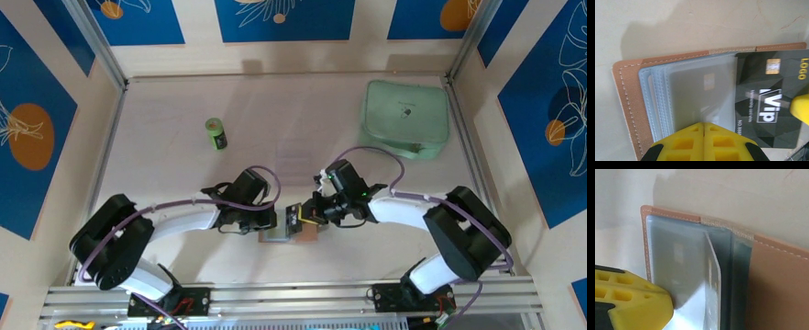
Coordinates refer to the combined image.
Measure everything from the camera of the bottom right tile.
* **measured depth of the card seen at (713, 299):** 0.13 m
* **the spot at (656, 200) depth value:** 0.17 m
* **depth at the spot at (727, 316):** 0.13 m
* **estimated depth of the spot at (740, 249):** 0.12 m
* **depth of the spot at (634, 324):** 0.13 m
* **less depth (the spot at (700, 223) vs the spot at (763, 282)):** the spot at (763, 282)
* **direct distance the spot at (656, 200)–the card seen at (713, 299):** 0.08 m
